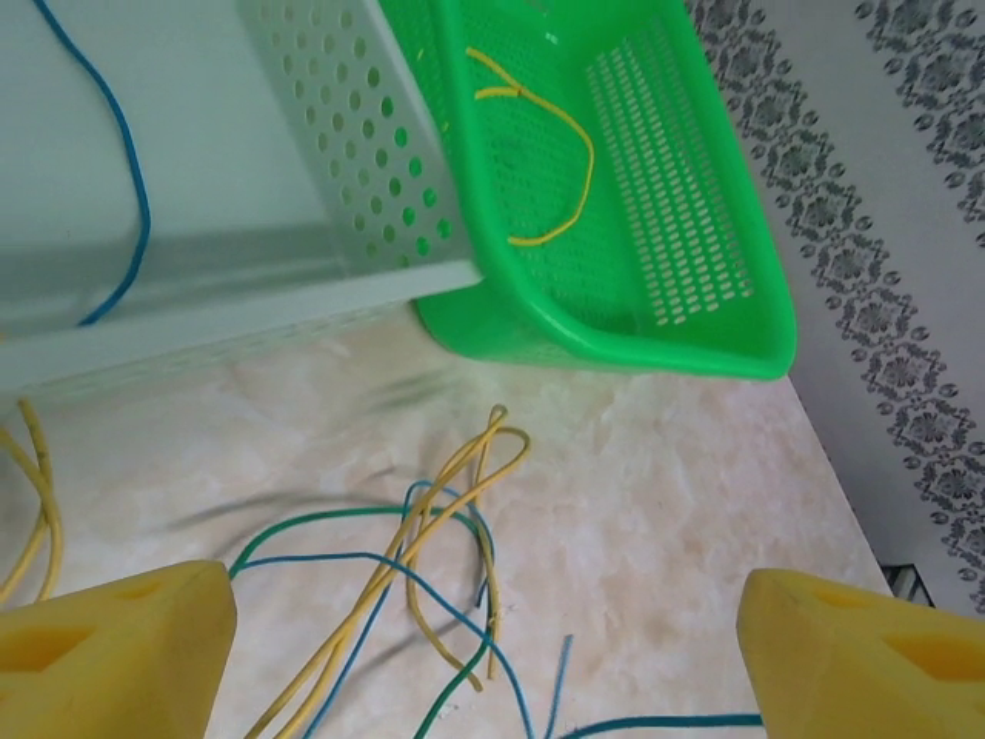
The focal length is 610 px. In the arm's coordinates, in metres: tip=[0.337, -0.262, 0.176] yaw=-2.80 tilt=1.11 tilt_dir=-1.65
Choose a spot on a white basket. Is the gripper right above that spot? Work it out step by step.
White basket: at (288, 224)
Spot straight below the gripper: (185, 649)
Offset right in the picture: about 0.001 m
Offset up in the picture: about 0.183 m
Picture right, in the arm's axes = (cos(yaw), sin(yaw)) = (cos(-2.80), sin(-2.80)) = (-0.942, -0.335)
Picture up, in the arm's axes = (-sin(yaw), cos(yaw)) = (0.335, -0.942)
Move = offset right * picture right + offset up * picture up = 0.001 * (-0.942, -0.335) + 0.183 * (0.335, -0.942) = (0.060, -0.173) m
Goal = tip + move = (0.337, -0.262) + (0.060, -0.173) = (0.397, -0.435) m
Distance to move = sqrt(0.060^2 + (-0.173)^2) = 0.183 m
Lined up (within 0.02 m)? 0.183 >= 0.02, so no
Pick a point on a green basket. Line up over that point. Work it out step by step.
Green basket: at (665, 277)
Spot straight below the gripper: (185, 649)
Offset right in the picture: about 0.255 m
Offset up in the picture: about 0.254 m
Picture right, in the arm's axes = (cos(yaw), sin(yaw)) = (cos(-2.80), sin(-2.80)) = (-0.942, -0.335)
Picture up, in the arm's axes = (-sin(yaw), cos(yaw)) = (0.335, -0.942)
Move = offset right * picture right + offset up * picture up = 0.255 * (-0.942, -0.335) + 0.254 * (0.335, -0.942) = (-0.155, -0.325) m
Goal = tip + move = (0.337, -0.262) + (-0.155, -0.325) = (0.182, -0.587) m
Distance to move = sqrt((-0.155)^2 + (-0.325)^2) = 0.360 m
Lined up to begin with (within 0.02 m)? 0.360 >= 0.02, so no
